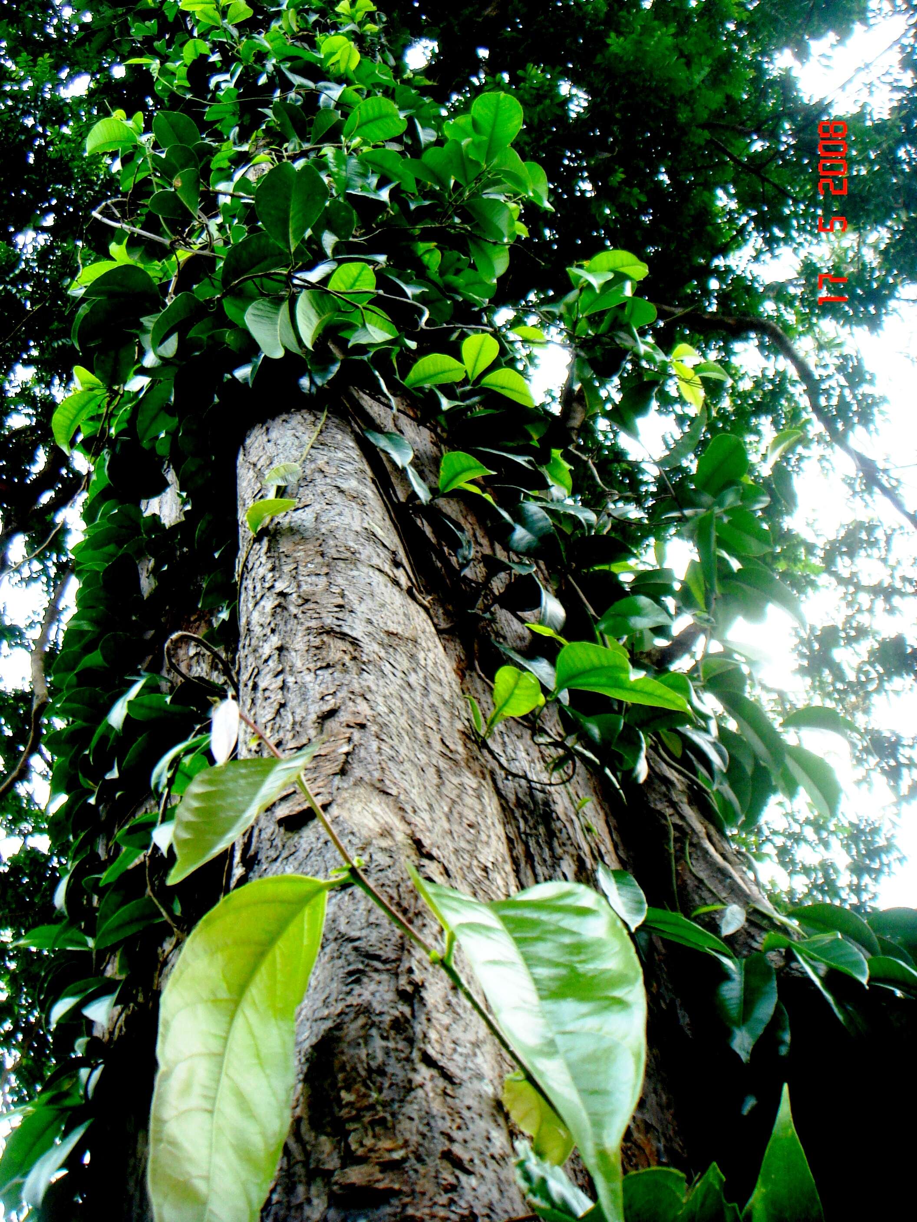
From where this photo was taken, how far away is the green leaf located at x=226, y=806?
Estimated at 12.3 inches.

Who's farther from the camera here, the spot at x=614, y=1032 or the spot at x=291, y=832?
The spot at x=291, y=832, by depth.

Taking depth into account, what's the distance between the spot at x=614, y=1032 and the green leaf located at x=226, y=806?
~5.9 inches

So is the spot at x=395, y=990 further from the camera than 6 inches, would you say?
yes

how far away is the spot at x=380, y=982 from the camera in this shot
About 14.2 inches from the camera.

How far is it from the spot at x=380, y=982 over to the spot at x=291, y=832?
Just about 3.9 inches.

